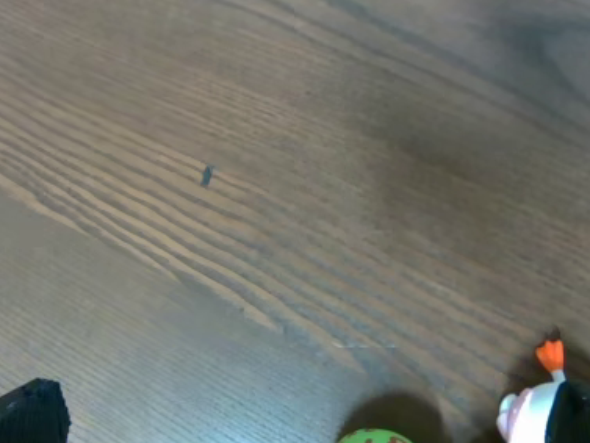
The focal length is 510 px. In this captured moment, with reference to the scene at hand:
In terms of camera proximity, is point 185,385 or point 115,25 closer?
point 185,385

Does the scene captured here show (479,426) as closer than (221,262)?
Yes

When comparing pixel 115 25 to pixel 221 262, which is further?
pixel 115 25

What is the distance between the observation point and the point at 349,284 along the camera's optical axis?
0.328 metres

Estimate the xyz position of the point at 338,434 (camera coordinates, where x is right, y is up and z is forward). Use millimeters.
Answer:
(27, -131, 309)

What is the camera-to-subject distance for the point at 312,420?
312mm

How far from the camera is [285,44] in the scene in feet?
1.223

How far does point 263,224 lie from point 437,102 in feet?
0.475

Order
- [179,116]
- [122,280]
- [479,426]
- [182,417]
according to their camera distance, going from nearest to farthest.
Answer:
1. [479,426]
2. [182,417]
3. [122,280]
4. [179,116]

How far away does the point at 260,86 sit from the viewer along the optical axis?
368 millimetres

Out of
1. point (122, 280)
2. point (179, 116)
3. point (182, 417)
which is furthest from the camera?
point (179, 116)

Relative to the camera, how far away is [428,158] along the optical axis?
0.340 m

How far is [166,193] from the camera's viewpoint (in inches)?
14.14

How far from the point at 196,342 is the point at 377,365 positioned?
118mm

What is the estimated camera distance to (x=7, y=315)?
35.4cm

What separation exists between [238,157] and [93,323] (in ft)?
0.496

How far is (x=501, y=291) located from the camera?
314 millimetres

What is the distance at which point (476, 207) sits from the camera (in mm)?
328

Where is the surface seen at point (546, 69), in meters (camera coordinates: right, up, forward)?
(0.171, 0.103, 0.342)

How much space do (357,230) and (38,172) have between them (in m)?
0.238

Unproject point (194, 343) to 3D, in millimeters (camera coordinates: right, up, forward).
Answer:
(-66, -80, 333)

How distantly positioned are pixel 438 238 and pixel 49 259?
0.269m

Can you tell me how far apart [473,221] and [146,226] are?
22.1 centimetres
